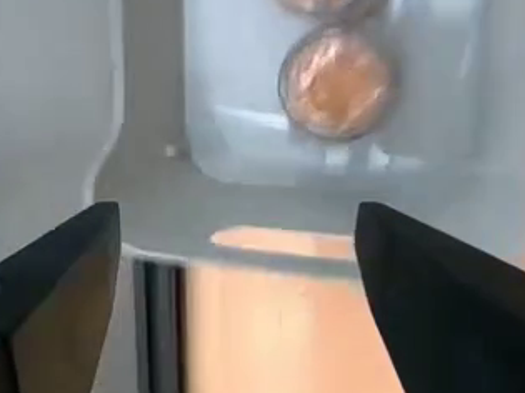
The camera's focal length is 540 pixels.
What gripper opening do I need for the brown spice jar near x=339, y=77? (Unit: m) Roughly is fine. 0.03 m.
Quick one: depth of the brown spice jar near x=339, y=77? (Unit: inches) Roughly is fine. 7 in.
